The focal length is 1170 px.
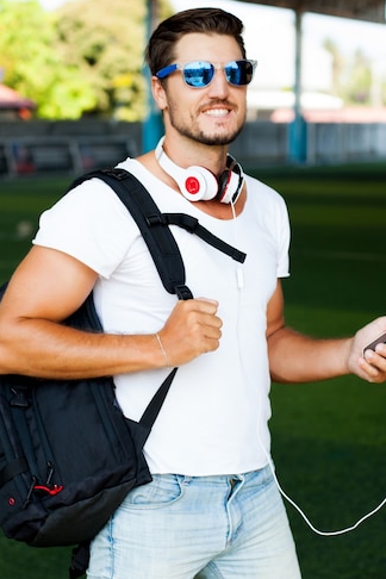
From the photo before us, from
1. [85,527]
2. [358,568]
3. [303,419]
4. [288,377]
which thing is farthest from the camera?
[303,419]

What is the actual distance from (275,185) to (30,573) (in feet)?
83.5

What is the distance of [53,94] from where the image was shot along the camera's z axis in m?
61.0

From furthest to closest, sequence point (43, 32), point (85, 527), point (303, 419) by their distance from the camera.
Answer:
point (43, 32), point (303, 419), point (85, 527)

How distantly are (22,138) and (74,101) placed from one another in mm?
29385

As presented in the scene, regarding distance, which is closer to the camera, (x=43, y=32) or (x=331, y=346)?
(x=331, y=346)

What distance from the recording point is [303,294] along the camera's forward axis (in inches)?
440

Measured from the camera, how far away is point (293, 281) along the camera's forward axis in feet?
39.4

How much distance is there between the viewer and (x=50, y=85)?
60.8 meters

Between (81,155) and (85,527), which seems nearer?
(85,527)

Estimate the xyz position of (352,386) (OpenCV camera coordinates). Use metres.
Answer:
(1.02, 0.62, 7.52)

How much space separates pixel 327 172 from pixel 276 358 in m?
35.3

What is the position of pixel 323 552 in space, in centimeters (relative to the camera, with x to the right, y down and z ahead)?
(53, 107, 474)

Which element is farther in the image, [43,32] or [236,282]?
[43,32]

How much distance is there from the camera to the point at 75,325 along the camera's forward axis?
2653mm

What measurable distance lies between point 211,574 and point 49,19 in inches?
2466

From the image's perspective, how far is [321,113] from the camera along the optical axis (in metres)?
68.7

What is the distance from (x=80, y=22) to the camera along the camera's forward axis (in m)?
68.0

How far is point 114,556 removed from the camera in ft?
8.38

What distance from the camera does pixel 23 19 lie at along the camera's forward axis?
5972cm

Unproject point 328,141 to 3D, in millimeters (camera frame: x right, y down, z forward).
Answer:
(5362, -5880, 46524)

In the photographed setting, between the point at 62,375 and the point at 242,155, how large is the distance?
40.0 m

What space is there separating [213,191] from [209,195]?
15 millimetres
